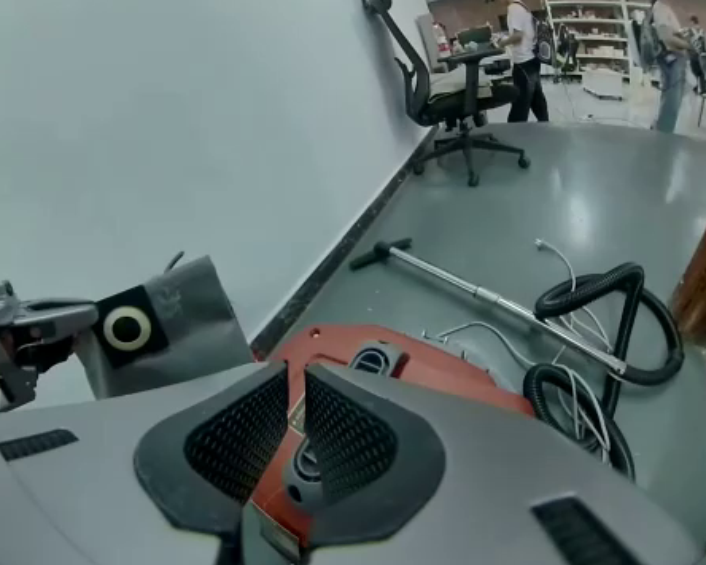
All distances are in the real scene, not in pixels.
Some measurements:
From pixel column 277, row 109 to pixel column 153, row 139 it is 39 centimeters.
From pixel column 307, row 336 to pixel column 80, row 252 it is 48 centimeters.
From pixel column 334, row 382 to pixel column 110, row 339 it is 29 centimeters.
The estimated depth of pixel column 153, row 139 from the camera is 34 centimeters.
Pixel column 110, row 339 is at a depth of 19 centimeters.
In this image, the depth of pixel column 80, row 252 is roughly 28 centimeters.
The distance between the lens and pixel column 307, row 336 is 25 centimeters.
The camera's distance to pixel column 218, row 46 comes out to 37 centimeters.
